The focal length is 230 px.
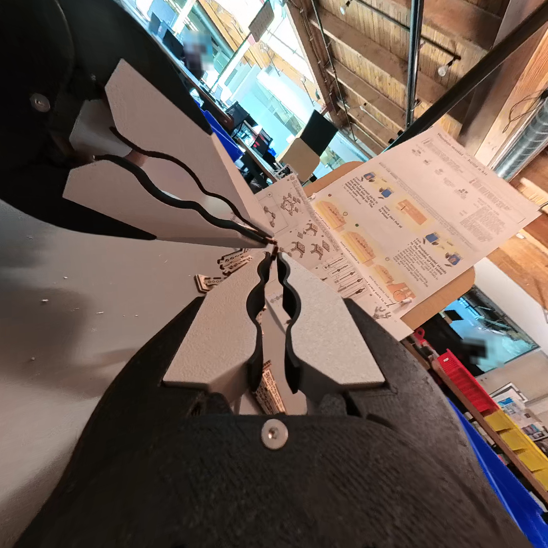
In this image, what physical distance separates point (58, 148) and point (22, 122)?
0.01 metres

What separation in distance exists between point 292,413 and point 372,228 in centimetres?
35.2

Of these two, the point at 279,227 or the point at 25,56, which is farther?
the point at 279,227

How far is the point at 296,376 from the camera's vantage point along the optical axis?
7.3 centimetres

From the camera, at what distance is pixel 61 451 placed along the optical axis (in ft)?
0.37

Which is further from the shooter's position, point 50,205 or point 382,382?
point 50,205

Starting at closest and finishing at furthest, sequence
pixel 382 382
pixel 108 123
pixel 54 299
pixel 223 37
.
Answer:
pixel 382 382 → pixel 108 123 → pixel 54 299 → pixel 223 37

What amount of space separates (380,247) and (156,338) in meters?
0.43

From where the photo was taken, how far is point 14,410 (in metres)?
0.11

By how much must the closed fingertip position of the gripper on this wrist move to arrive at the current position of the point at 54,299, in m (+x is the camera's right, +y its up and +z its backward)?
(-0.147, -0.031, -0.001)

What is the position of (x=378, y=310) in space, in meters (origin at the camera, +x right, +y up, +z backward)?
(0.167, -0.058, -0.366)

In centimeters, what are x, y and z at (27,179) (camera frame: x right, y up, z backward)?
(-10.4, 4.0, -9.7)

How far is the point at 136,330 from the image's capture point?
182mm

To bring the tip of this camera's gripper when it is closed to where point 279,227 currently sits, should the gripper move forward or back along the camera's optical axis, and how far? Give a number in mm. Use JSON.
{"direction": "forward", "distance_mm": 276}

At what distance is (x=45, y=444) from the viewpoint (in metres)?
0.11

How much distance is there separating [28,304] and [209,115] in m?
0.74

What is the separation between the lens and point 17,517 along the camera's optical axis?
92mm

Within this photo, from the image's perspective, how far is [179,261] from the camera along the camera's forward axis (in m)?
0.28

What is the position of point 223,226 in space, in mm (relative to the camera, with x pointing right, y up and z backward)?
(-28, 26, -128)

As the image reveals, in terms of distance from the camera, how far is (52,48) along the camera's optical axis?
0.08 meters

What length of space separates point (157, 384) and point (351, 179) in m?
0.52

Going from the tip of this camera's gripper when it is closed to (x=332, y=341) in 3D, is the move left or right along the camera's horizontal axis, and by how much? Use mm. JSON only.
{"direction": "right", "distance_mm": 19}

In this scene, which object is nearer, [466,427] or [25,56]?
[25,56]

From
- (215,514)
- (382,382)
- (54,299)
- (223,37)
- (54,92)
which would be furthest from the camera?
(223,37)

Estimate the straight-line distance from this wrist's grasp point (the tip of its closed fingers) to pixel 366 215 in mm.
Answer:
367

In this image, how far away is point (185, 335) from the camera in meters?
0.08

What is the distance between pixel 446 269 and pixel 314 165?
1.74 m
